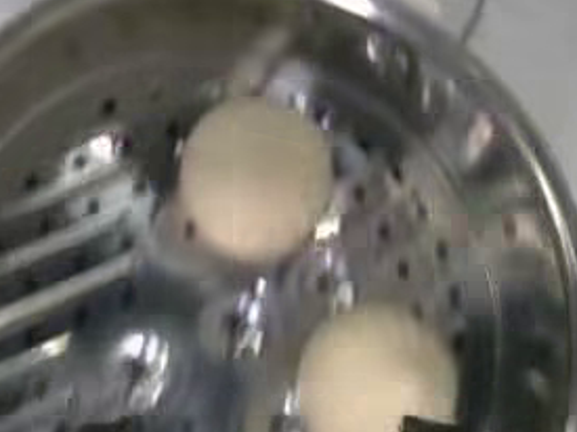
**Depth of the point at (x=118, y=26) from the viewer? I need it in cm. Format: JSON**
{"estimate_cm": 30.8}

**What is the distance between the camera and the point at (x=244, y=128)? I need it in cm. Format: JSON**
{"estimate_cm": 32.0}

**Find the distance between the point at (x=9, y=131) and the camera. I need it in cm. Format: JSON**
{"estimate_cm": 31.6}

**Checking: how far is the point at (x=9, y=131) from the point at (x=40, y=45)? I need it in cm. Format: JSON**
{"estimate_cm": 5.4}

